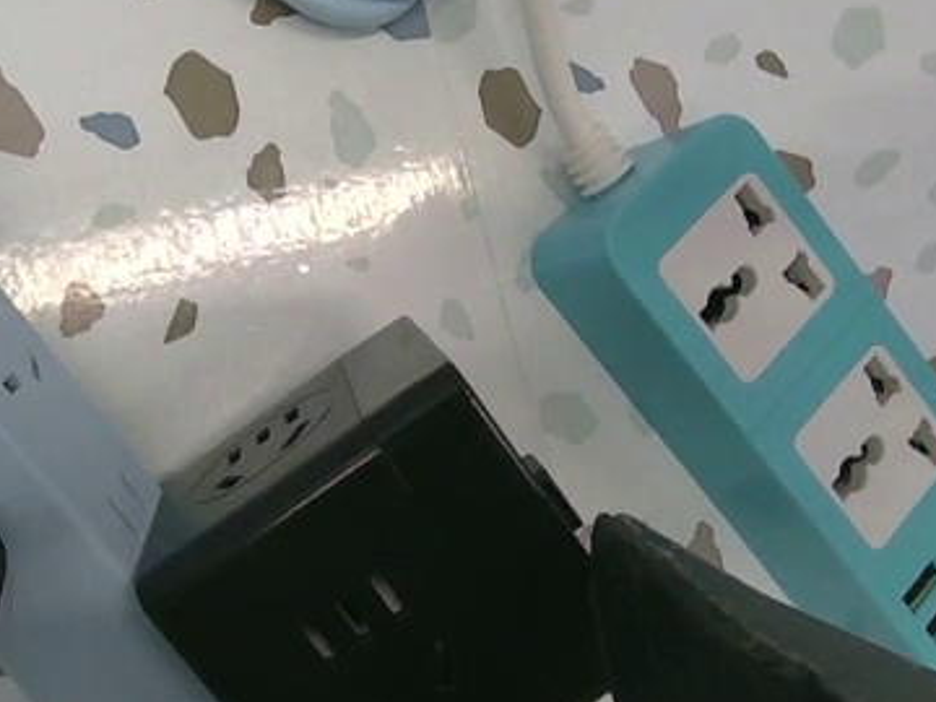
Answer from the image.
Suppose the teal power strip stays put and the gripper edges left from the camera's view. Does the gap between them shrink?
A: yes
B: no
B
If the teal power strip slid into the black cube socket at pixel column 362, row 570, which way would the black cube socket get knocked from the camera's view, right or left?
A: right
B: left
B
